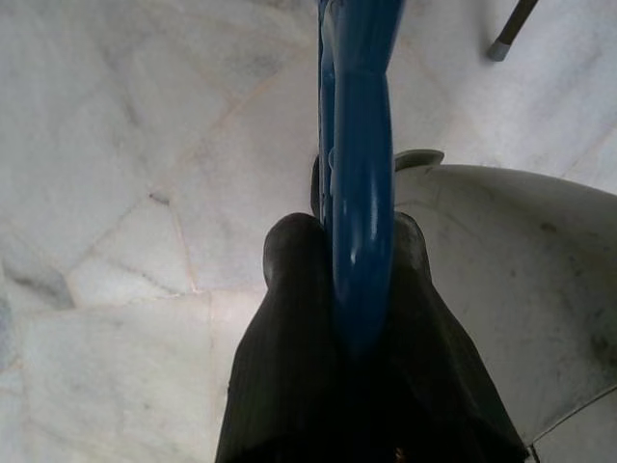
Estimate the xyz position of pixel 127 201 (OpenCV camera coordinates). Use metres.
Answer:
(-0.276, -0.050, 0.583)

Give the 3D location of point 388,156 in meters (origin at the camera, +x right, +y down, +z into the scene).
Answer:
(0.012, -0.012, 0.061)

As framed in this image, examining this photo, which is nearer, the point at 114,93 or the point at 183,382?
the point at 114,93

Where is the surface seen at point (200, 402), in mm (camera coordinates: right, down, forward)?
(-186, 281, 648)

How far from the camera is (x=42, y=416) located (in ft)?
2.122

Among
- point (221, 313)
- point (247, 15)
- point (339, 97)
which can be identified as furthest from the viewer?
point (221, 313)

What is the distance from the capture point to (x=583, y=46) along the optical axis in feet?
1.840

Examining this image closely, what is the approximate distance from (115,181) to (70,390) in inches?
14.08

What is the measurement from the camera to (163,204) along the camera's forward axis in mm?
583

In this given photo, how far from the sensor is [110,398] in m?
0.643

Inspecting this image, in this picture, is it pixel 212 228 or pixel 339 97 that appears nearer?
pixel 339 97

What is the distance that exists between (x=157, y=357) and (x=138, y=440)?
15.9 centimetres

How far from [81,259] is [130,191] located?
0.428 feet

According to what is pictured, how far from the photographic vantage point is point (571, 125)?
22.94 inches

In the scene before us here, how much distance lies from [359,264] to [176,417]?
2.317ft

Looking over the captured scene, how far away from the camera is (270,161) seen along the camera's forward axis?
572 millimetres

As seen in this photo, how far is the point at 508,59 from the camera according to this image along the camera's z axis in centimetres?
55.8

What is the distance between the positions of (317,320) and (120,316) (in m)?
0.640

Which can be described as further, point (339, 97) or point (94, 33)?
point (94, 33)

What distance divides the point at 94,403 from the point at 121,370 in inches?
3.08

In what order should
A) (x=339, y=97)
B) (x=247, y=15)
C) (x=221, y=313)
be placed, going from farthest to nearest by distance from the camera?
(x=221, y=313) > (x=247, y=15) > (x=339, y=97)

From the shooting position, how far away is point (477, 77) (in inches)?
22.06

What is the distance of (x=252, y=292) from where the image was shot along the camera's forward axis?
0.614 m
